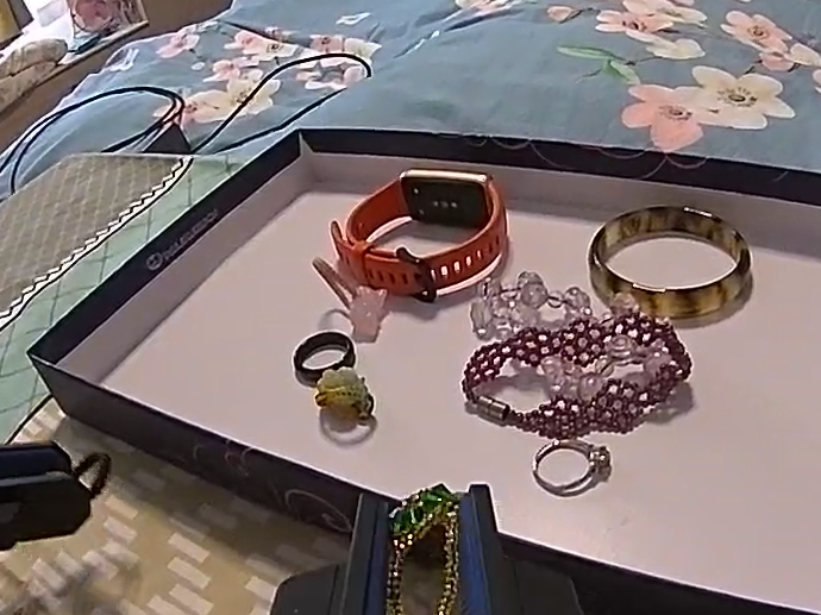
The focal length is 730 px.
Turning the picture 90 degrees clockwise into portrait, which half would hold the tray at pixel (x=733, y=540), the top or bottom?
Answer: bottom
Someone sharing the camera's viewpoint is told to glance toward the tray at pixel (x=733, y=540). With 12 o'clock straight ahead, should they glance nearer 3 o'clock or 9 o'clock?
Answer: 3 o'clock
